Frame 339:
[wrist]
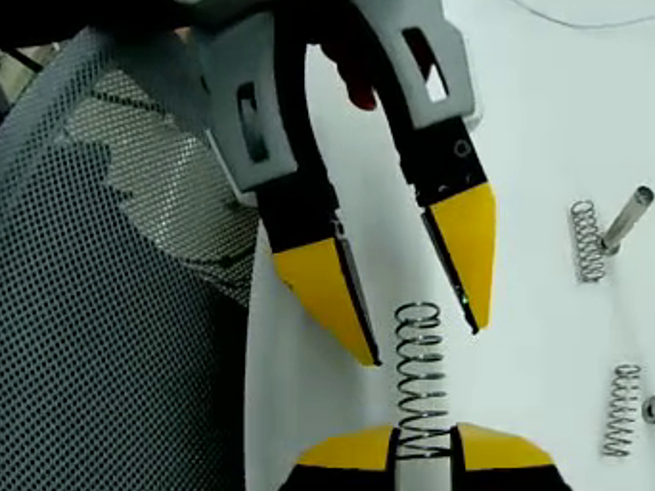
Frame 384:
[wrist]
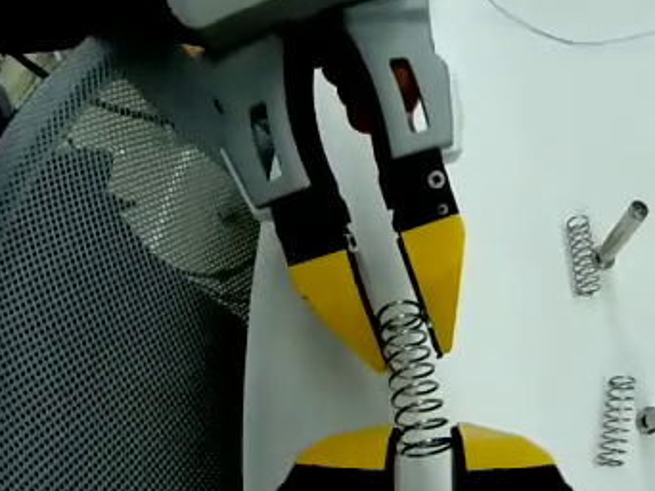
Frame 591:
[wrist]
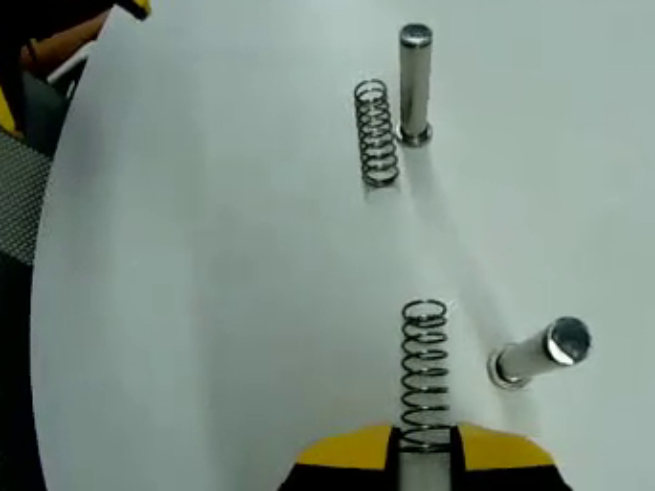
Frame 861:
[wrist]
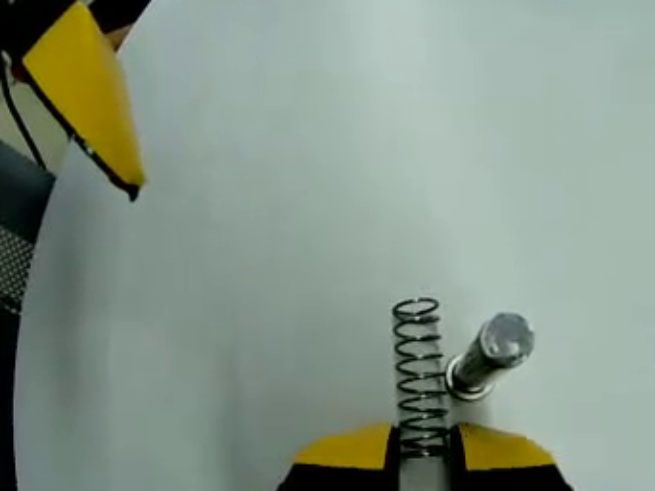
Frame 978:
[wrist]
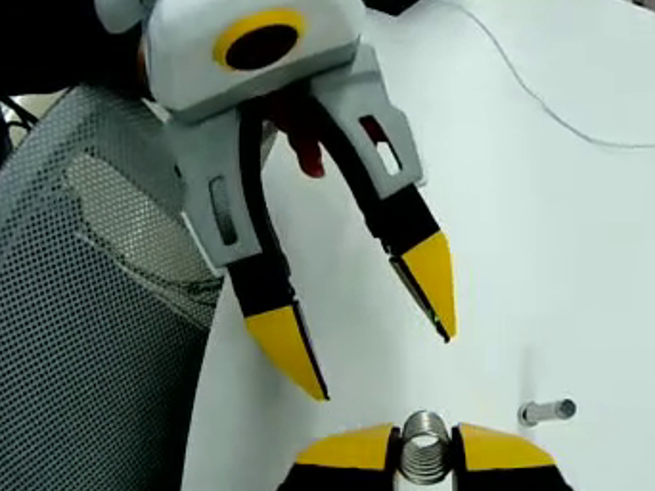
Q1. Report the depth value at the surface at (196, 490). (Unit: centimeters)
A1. around 22.8 cm

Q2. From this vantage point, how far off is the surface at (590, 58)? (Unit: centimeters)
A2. around 37.0 cm

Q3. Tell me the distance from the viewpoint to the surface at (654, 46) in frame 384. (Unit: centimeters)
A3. around 31.2 cm

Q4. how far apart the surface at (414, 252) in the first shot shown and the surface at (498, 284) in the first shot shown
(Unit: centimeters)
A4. around 5.3 cm

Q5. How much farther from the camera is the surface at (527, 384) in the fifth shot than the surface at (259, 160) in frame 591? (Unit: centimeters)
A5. 5.0 cm

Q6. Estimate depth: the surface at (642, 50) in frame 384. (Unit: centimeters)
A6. around 31.0 cm

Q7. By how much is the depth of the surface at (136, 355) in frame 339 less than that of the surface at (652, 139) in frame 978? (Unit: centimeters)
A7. 10.3 cm

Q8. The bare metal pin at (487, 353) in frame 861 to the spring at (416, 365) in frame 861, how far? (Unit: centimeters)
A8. around 5.9 cm

